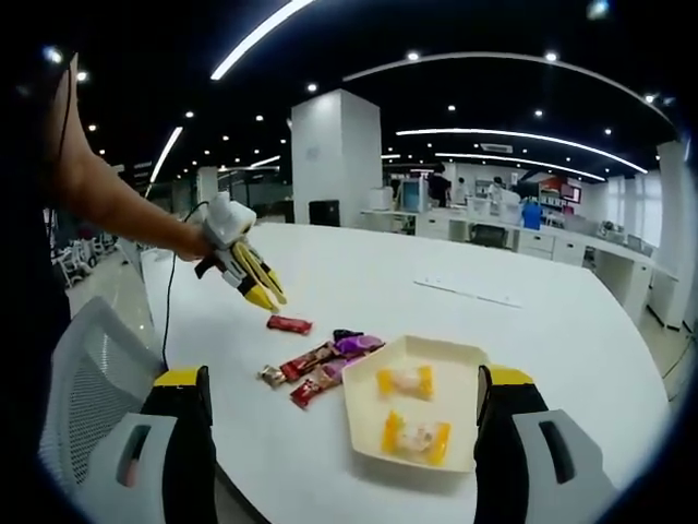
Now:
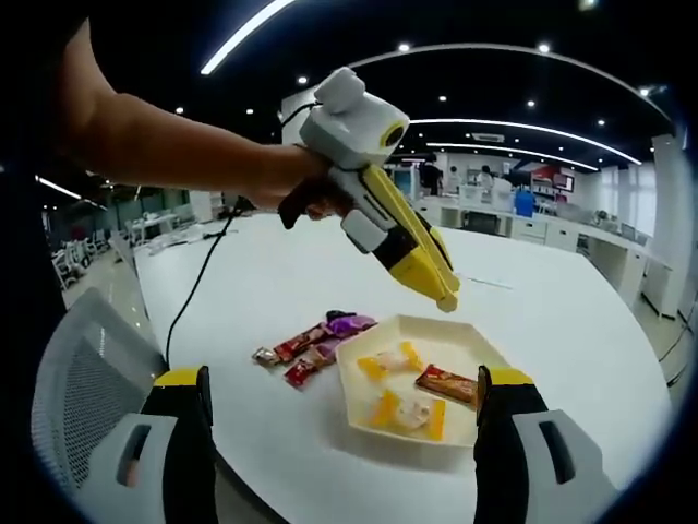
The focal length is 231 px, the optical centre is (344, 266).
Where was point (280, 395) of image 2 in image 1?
[285, 415]
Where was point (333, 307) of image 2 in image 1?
[340, 326]
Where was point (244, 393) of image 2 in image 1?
[249, 411]
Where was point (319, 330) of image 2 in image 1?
[325, 349]
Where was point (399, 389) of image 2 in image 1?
[404, 412]
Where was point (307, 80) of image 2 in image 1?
[316, 87]
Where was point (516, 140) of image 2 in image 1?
[524, 150]
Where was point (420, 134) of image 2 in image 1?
[429, 144]
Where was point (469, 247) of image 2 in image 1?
[476, 262]
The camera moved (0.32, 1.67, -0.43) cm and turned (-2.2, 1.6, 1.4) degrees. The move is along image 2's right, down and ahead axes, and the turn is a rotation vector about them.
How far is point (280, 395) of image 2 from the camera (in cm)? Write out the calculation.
Match in image 1: (285, 415)
Lens distortion: too large to triangulate
Depth: about 23.3 cm
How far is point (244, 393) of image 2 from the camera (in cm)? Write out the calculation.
Match in image 1: (249, 411)
Lens distortion: too large to triangulate
Depth: about 23.0 cm
